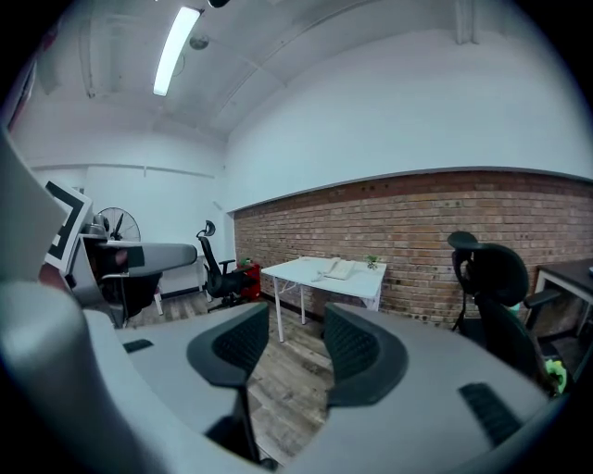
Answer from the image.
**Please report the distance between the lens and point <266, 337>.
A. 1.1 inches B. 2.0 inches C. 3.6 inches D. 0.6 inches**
C

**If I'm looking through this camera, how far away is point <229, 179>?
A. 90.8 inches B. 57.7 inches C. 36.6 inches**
A

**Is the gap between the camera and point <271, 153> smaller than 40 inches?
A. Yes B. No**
B

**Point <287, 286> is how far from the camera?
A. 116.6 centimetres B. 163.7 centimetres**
B

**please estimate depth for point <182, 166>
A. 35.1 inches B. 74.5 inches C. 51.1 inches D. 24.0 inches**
B

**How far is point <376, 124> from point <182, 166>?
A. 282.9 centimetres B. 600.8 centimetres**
A

